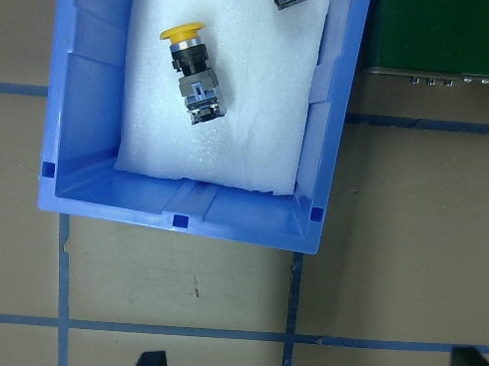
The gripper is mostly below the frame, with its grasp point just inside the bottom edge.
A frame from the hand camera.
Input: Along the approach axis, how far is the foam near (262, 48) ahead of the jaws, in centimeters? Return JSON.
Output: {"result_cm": 26.1}
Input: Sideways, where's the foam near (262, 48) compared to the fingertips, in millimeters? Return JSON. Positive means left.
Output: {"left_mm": 20}
